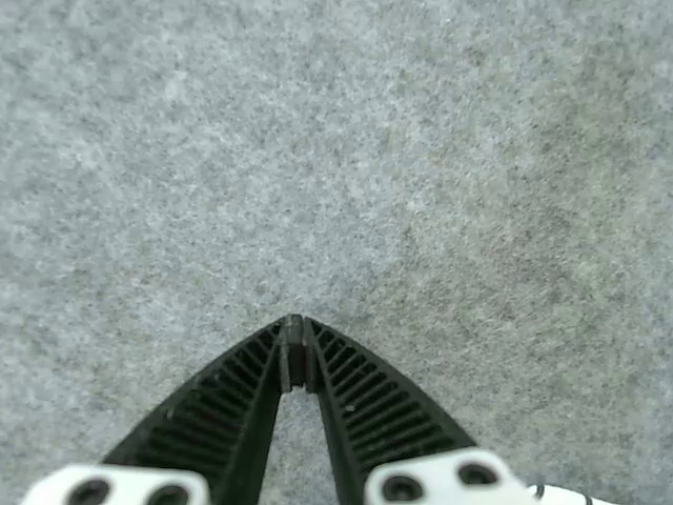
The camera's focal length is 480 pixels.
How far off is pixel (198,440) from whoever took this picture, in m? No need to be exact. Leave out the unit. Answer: 0.08
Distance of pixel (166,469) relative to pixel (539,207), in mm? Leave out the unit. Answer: 119
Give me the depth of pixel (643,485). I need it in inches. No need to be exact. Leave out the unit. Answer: 6
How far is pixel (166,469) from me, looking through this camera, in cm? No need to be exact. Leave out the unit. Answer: 8
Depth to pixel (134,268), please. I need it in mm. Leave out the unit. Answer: 133
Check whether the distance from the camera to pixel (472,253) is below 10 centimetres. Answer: Nope.
